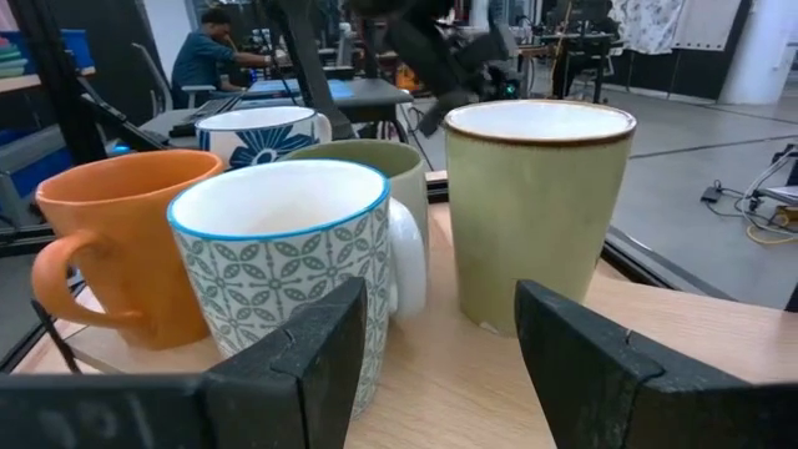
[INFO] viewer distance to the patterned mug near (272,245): 126 millimetres.
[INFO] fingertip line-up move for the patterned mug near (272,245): 51 millimetres to the left, then 6 millimetres up.
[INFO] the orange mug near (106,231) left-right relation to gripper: Left.
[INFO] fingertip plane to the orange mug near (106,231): 73 millimetres.
